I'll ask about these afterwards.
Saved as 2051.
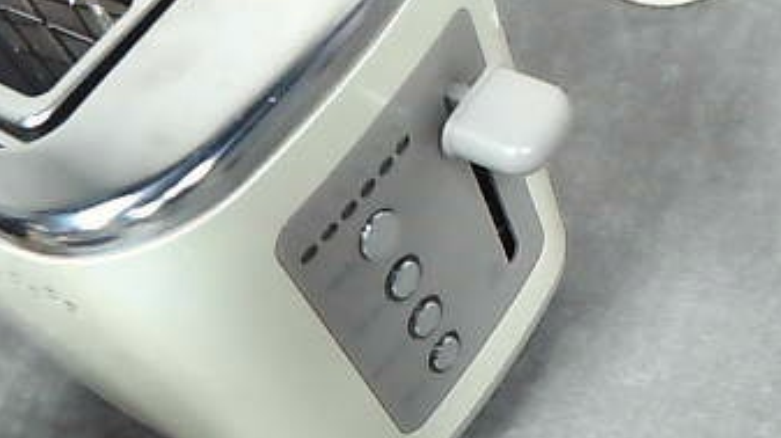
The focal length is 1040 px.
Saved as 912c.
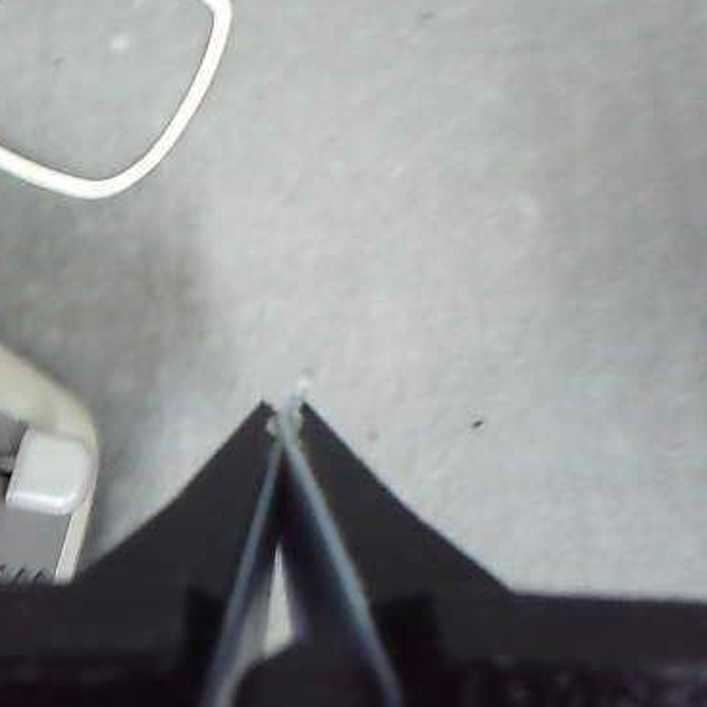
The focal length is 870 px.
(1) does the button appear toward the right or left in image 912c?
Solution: left
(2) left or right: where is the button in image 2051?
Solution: right
